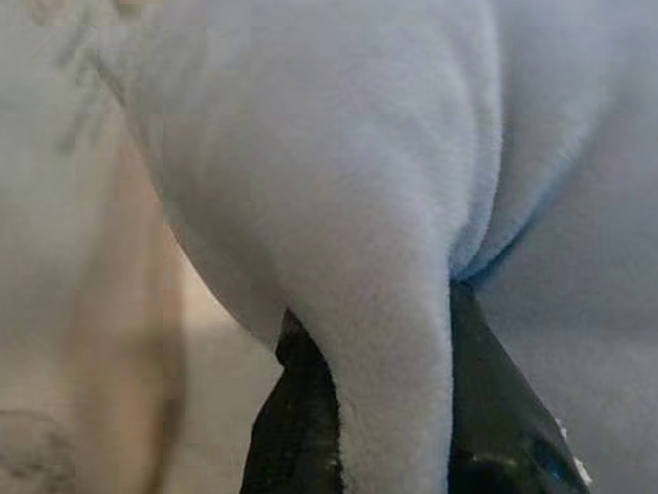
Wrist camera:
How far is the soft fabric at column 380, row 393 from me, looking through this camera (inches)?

2.3 inches or so.

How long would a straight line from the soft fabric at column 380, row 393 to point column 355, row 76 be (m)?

0.044 metres

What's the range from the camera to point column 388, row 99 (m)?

It's about 0.077 metres away.

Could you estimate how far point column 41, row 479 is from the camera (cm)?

It's roughly 23.6 centimetres from the lens.

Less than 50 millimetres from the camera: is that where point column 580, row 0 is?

no

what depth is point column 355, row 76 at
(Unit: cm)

I'd estimate 7.9 centimetres.

